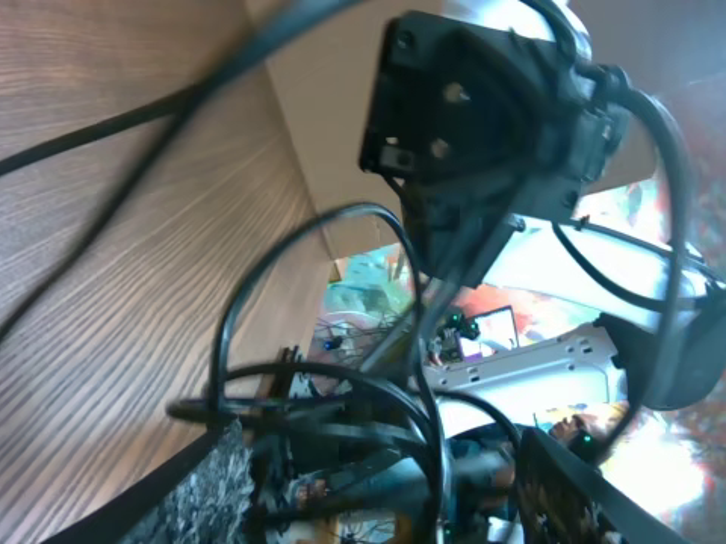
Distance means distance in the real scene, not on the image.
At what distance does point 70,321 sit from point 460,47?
0.894ft

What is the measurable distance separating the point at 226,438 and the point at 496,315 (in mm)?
2712

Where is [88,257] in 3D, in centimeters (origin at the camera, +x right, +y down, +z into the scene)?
(-18.2, -0.9, 33.4)

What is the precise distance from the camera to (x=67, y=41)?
0.36m

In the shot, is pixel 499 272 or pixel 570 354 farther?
pixel 570 354

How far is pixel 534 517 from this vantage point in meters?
0.08

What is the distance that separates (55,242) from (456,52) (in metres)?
0.27

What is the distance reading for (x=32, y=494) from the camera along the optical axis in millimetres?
256

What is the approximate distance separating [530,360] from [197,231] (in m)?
0.34

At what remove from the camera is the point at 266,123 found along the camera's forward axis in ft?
2.56

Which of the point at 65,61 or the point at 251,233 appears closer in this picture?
the point at 65,61

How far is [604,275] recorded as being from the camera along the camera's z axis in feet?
1.13

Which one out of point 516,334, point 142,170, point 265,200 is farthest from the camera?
point 516,334

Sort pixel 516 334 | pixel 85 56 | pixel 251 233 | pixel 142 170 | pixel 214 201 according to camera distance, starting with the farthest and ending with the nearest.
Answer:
pixel 516 334 > pixel 251 233 > pixel 214 201 > pixel 142 170 > pixel 85 56

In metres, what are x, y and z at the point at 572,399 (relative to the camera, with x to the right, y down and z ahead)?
(0.188, 0.115, 0.429)

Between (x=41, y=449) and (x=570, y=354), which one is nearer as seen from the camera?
(x=41, y=449)

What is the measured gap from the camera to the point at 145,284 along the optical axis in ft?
1.28

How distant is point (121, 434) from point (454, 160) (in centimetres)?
27.9

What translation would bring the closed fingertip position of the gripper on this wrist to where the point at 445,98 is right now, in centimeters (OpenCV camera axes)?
(2.8, -10.2, 9.5)

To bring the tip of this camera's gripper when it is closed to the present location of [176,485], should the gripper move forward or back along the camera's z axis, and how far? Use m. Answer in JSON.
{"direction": "back", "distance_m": 0.028}

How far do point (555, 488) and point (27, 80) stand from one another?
37.6cm

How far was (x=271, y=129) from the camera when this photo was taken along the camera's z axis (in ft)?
2.63

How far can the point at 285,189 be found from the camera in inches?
31.47

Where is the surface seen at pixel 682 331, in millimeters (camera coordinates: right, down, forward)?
(251, 47, 369)

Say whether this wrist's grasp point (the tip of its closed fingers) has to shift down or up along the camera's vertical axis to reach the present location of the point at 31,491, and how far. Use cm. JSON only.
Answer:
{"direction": "down", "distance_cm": 7.8}

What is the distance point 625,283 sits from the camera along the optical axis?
1.138 feet

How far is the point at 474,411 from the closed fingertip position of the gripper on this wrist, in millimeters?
368
